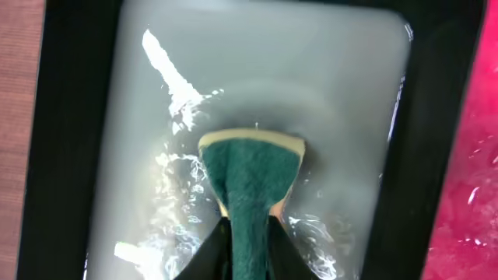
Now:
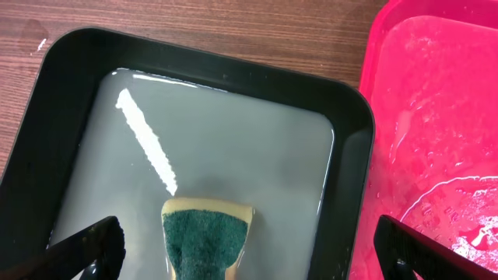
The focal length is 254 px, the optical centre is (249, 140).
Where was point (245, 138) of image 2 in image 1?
[290, 56]
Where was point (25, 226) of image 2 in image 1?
[69, 165]
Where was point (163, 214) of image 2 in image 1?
[201, 146]
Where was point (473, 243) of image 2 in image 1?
out of view
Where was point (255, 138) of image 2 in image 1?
[303, 54]
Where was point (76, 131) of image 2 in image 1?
[104, 66]
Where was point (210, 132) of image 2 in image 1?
[248, 53]
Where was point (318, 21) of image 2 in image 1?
out of view
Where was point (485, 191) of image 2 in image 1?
out of view
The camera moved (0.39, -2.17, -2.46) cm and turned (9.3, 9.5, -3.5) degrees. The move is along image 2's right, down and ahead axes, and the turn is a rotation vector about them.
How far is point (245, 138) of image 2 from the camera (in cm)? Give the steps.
In image 1: (290, 56)
Lens distortion: small
With the camera's turn undone = (290, 56) rotated by (-9.3, -9.5, 3.5) degrees = (250, 102)
Shift in y = 102 - 138 = -36 px
Pixels from centre = 102 - 140 = -38 px
Depth = (focal length * move down - pixels from centre * move ahead) / shift = (254 * (-2.17) - (-38) * (-2.46)) / (-36) = (-551.18 - 93.48) / (-36) = -644.66 / (-36) = 17.9 cm
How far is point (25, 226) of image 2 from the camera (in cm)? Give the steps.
In image 1: (69, 165)
Lens distortion: small
With the camera's turn undone = (69, 165) rotated by (-9.3, -9.5, 3.5) degrees = (-13, 200)
Shift in x = -13 - 25 = -38 px
Pixels from centre = -13 - 249 = -262 px
Depth = (focal length * move right - pixels from centre * move ahead) / shift = (254 * 0.39 - (-262) * (-2.46)) / (-38) = (99.06 - 644.52) / (-38) = -545.46 / (-38) = 14.4 cm
